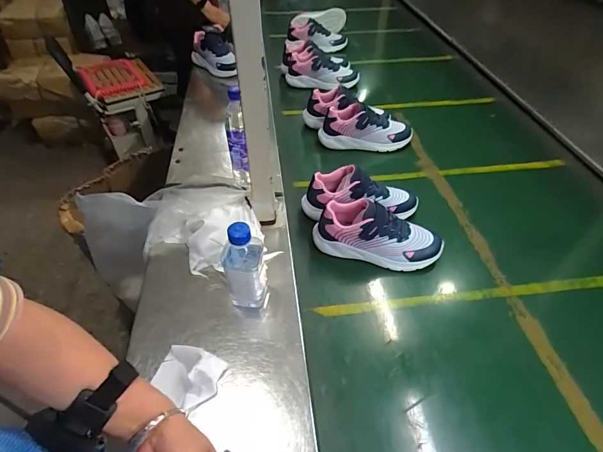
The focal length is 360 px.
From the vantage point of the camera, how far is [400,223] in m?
0.670

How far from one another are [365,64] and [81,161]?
1509 mm

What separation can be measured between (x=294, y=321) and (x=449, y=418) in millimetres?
257

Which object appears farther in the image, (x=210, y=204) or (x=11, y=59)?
(x=11, y=59)

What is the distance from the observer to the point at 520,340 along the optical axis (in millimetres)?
581

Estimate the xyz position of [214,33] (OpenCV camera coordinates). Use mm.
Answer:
(-272, -599, 1122)

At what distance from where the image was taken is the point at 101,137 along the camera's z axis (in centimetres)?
189.1

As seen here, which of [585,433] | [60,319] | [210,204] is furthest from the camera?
[210,204]

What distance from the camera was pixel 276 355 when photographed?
53.9 cm

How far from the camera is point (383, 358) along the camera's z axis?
22.11 inches

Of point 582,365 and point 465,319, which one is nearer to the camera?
point 465,319

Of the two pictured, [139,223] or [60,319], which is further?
[139,223]

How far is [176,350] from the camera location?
1.754 ft

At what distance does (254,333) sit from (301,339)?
0.075 m

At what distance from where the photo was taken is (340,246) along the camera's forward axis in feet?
2.242

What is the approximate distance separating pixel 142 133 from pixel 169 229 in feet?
3.921

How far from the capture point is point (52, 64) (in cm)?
170.2

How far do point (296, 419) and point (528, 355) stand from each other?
0.377 metres

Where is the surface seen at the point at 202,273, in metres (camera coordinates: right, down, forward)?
(-0.177, 0.084, 0.643)

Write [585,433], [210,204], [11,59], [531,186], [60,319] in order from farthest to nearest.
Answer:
[11,59], [531,186], [210,204], [585,433], [60,319]

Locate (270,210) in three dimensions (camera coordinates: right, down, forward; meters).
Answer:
(-0.061, -0.031, 0.703)

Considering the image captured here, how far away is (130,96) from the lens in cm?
152.1

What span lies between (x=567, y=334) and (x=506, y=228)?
0.876 ft
